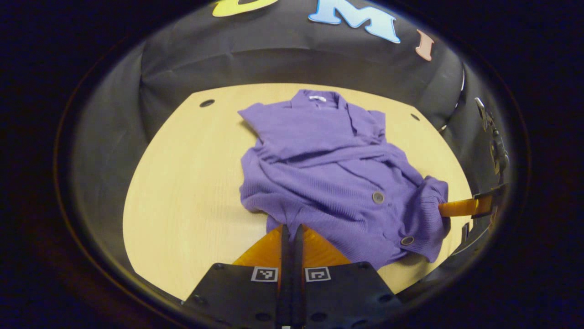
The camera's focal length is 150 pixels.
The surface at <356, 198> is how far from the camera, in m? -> 0.198 m.
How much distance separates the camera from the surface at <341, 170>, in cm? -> 25.1 cm.
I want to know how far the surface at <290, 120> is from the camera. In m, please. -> 0.302 m.
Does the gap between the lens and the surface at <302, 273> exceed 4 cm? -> Yep.
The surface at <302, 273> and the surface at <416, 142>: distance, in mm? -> 533 mm.
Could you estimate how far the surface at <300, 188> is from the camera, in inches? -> 7.9 in.
